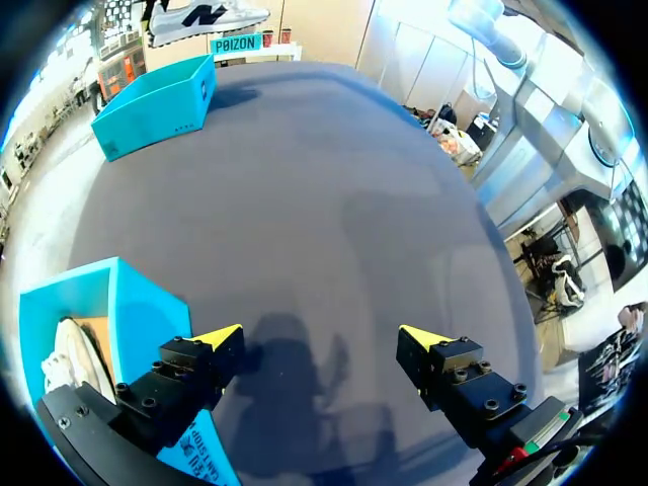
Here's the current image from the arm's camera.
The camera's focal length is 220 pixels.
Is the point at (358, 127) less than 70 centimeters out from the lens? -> Yep
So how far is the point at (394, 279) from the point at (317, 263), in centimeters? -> Roughly 11.2 centimeters.
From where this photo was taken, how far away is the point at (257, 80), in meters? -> Roughly 0.573 meters.
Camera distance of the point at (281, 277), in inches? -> 10.6 inches.
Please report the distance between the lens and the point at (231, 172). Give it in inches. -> Maybe 13.4 inches.
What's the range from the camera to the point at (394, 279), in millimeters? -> About 292 millimeters from the camera.
